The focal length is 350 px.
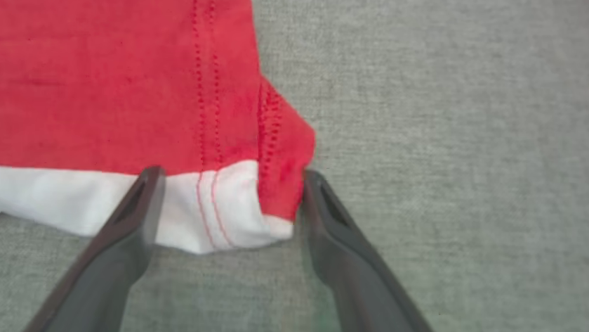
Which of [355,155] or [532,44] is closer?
[355,155]

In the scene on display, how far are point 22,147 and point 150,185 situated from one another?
0.047 m

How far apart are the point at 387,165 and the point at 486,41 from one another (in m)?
0.061

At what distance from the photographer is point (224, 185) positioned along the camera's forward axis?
0.313 ft

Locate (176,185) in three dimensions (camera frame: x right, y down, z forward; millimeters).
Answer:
(-35, 6, 97)

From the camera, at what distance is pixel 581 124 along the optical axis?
0.391ft

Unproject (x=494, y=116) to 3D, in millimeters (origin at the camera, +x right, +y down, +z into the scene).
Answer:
(61, -16, 116)

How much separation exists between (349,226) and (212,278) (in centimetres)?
3.9

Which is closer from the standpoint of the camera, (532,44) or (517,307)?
(517,307)

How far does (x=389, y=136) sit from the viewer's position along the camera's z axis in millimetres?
110

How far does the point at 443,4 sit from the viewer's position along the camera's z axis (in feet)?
0.434

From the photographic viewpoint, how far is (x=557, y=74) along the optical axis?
125mm

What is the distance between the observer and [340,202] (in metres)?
0.094

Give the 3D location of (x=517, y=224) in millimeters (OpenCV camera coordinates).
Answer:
(61, 16, 105)

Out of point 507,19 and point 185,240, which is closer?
point 185,240

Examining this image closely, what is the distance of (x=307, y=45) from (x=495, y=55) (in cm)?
6.3

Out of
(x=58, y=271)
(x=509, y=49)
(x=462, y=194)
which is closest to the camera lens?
(x=58, y=271)

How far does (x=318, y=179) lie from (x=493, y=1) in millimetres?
99

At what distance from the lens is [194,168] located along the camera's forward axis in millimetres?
99

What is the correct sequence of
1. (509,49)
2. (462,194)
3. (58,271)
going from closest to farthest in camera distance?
(58,271) < (462,194) < (509,49)

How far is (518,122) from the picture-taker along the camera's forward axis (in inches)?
4.60

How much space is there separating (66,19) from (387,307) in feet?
0.431

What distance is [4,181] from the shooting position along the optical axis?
0.289 ft
